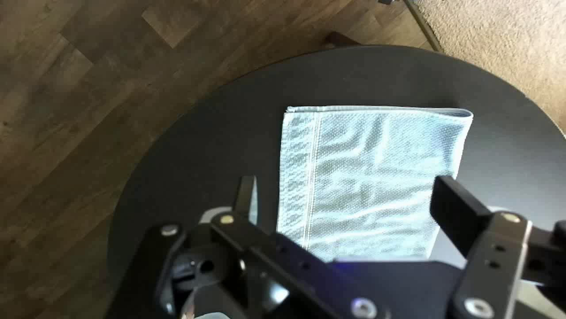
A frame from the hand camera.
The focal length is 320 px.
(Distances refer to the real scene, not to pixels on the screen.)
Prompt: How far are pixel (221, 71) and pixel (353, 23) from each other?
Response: 486 mm

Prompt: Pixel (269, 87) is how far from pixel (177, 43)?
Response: 719 mm

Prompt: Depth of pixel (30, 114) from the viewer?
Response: 1191 mm

